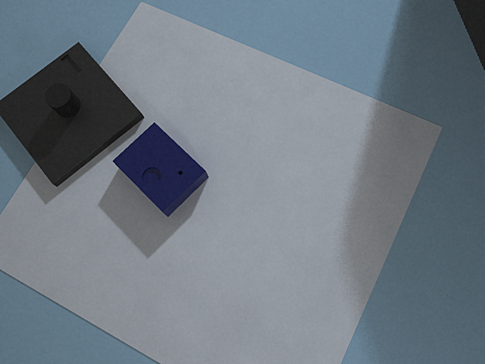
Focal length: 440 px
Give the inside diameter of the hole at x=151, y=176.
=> About 2.4 cm
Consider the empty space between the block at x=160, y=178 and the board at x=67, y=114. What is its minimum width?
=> About 2.9 cm
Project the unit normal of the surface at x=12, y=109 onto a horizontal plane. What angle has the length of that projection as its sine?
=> About 0 degrees
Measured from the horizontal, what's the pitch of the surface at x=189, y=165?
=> About 0 degrees
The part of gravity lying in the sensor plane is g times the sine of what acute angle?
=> About 17 degrees
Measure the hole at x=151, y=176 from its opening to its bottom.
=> About 0.4 cm
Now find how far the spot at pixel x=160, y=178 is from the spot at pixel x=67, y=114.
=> About 15.8 cm
